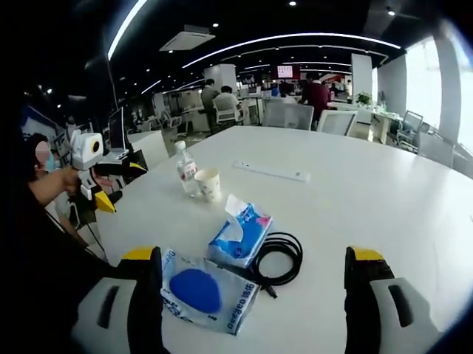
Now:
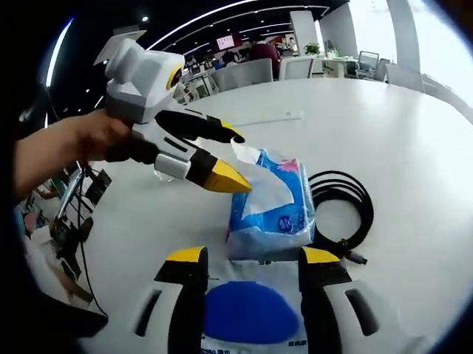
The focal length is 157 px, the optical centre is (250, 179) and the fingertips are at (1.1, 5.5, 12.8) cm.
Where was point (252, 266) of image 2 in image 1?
[213, 266]
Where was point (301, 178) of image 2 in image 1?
[265, 231]
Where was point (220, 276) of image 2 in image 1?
[195, 264]
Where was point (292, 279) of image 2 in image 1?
[228, 283]
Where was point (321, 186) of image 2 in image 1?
[277, 241]
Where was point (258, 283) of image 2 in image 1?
[211, 276]
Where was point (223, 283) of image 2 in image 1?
[194, 268]
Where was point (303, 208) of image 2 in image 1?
[251, 248]
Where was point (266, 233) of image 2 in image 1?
[223, 252]
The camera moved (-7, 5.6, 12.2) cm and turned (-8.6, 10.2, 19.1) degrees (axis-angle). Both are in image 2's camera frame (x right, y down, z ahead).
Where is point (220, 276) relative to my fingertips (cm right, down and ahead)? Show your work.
Match in image 1: (195, 264)
Lens distortion: too large to triangulate
Depth ≈ 15.3 cm
Right of the camera ≈ -3.4 cm
Down from the camera ≈ 11.2 cm
From the fingertips = (right, down, depth) − fingertips = (-3.4, 11.2, 15.3) − (1.1, 5.5, 12.8) = (-4.5, 5.7, 2.5) cm
Between the fingers? no
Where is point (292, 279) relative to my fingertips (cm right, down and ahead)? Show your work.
Match in image 1: (228, 283)
Lens distortion: too large to triangulate
Depth ≈ 13.5 cm
Right of the camera ≈ 4.3 cm
Down from the camera ≈ 10.4 cm
From the fingertips = (right, down, depth) − fingertips = (4.3, 10.4, 13.5) − (1.1, 5.5, 12.8) = (3.2, 4.9, 0.7) cm
Between the fingers? no
